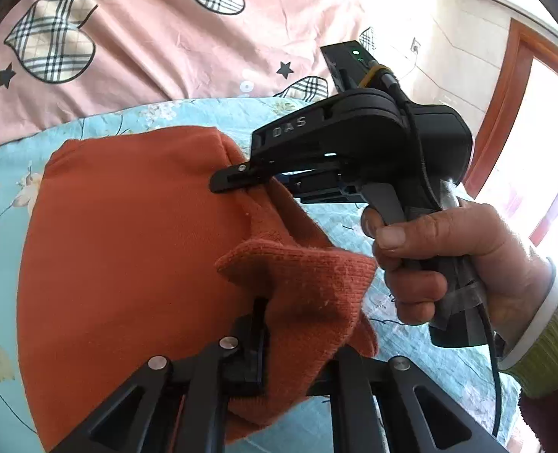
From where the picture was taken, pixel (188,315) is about 12.3 cm away.
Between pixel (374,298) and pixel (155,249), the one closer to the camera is pixel (155,249).
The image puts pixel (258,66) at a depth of 43.0 cm.
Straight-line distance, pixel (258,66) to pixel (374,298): 49.8 cm.
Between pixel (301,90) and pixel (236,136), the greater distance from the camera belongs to pixel (301,90).
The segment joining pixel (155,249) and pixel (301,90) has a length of 53.8 cm.
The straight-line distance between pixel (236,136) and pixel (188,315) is 29.1 cm.
